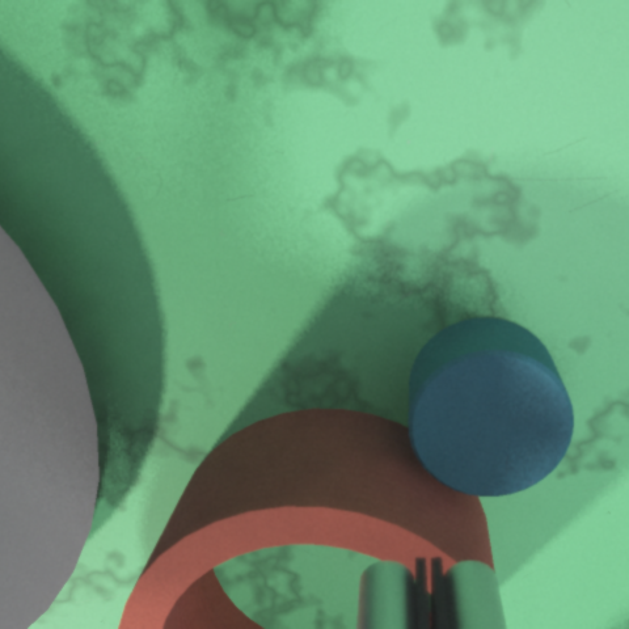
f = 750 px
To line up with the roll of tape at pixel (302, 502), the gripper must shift left.
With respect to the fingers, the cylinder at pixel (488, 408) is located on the right.
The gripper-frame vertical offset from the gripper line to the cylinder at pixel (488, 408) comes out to 1.1 centimeters up.
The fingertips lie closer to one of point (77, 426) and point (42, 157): point (77, 426).
